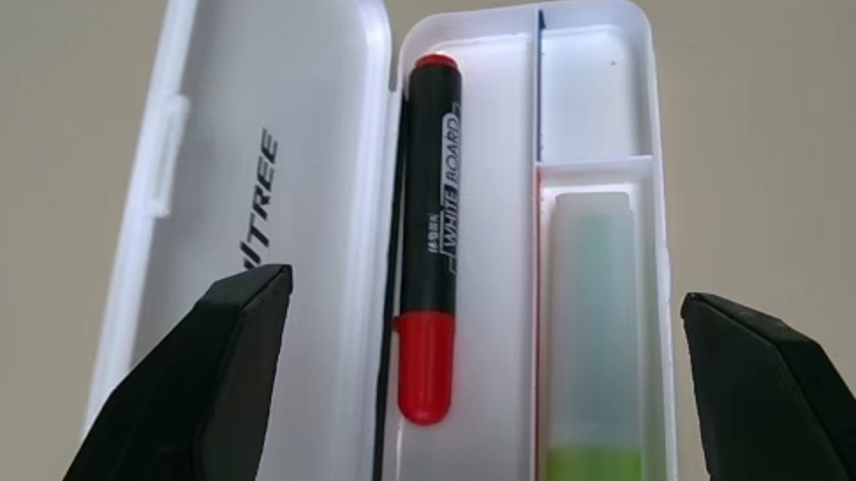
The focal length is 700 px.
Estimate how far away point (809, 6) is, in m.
0.23
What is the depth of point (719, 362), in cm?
10.4
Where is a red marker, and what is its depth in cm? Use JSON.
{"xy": [430, 242], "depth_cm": 21.8}
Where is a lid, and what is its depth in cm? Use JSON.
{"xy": [266, 152], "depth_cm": 18.9}
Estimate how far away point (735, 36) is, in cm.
23.1
